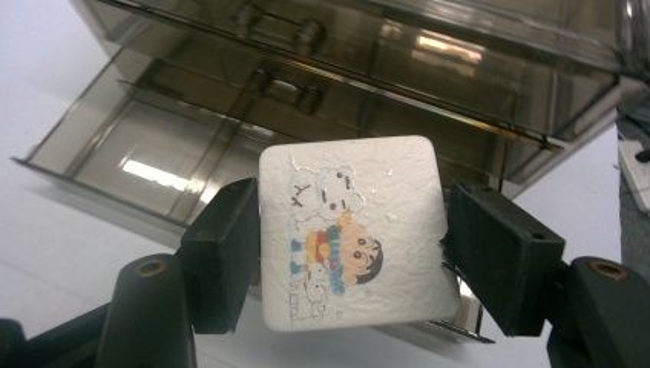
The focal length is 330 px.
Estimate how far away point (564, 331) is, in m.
0.061
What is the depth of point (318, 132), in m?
0.204
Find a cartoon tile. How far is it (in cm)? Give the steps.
Pixel: (353, 204)
Opposite edges: (349, 141), (363, 323)
Apparent size = √((363 - 349)² + (323 - 141)²) = 183 px
Real size ≈ 4.7 cm
Depth = focal length × real size / apparent size = 330 × 4.7 / 183 = 8.5 cm
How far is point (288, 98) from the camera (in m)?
0.151
